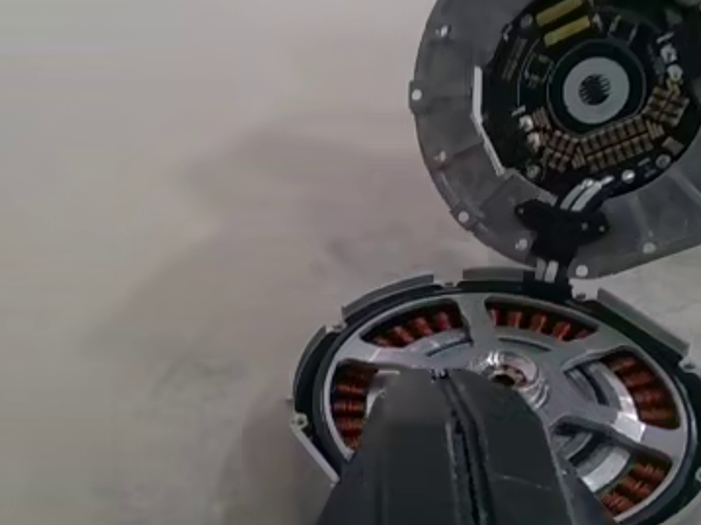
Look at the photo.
the surface at (680,385) depth value - 16.9 centimetres
the surface at (641,334) or the surface at (676,514) in front - the surface at (676,514)
range to the surface at (598,397) - 17.2 centimetres
camera range to the surface at (618,79) - 19.1 centimetres
the surface at (545,360) distance from lens - 17.6 centimetres
line length the surface at (641,334) to the surface at (676,514) - 5.1 centimetres
the surface at (660,120) observed depth - 18.9 centimetres
